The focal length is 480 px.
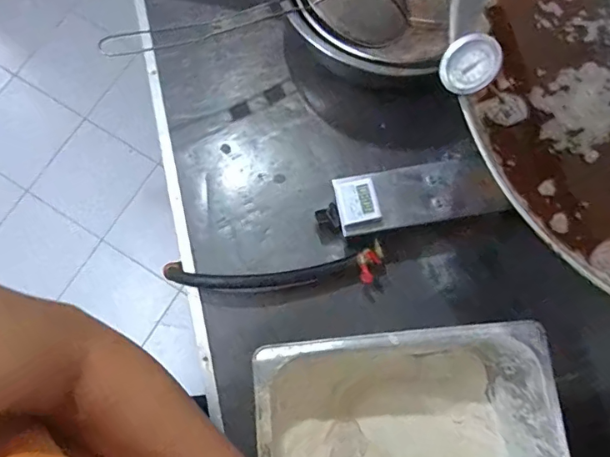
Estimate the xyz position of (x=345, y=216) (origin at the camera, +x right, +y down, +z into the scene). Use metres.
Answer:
(0.054, -0.016, 0.641)

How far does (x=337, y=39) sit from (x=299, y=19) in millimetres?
58

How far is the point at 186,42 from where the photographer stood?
30.81 inches

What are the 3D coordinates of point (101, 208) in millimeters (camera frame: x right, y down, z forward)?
(-641, -64, 1519)

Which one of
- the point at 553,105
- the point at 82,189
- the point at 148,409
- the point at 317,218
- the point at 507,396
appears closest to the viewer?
the point at 148,409

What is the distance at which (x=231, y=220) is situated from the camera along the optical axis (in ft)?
2.352

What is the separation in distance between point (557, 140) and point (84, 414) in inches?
19.42

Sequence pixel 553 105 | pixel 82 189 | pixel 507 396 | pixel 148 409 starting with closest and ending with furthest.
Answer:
1. pixel 148 409
2. pixel 553 105
3. pixel 507 396
4. pixel 82 189

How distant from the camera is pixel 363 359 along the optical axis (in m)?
0.642

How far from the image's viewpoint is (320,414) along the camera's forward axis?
2.066 feet

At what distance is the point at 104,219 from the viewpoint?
1.507m

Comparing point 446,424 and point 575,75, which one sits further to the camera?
point 446,424

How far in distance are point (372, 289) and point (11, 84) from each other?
1542 millimetres

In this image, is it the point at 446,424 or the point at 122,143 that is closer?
the point at 446,424

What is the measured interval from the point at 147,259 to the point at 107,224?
0.167 metres

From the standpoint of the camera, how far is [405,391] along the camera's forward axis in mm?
650

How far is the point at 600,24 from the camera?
1.722 ft

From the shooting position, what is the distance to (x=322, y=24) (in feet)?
2.118

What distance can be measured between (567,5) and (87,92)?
1.493 m

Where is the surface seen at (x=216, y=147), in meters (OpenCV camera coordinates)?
(-0.136, -0.125, 0.739)

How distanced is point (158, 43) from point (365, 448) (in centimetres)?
67.9

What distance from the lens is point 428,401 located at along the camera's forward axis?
65.0cm

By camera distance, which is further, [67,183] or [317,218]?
[67,183]
